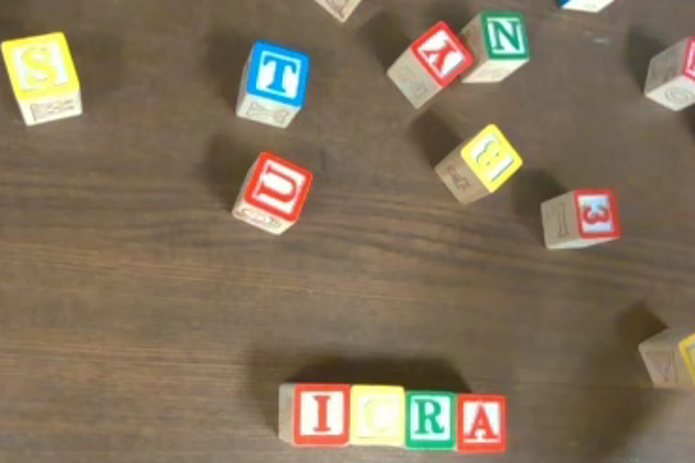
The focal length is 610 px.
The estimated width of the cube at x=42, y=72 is 3 cm.
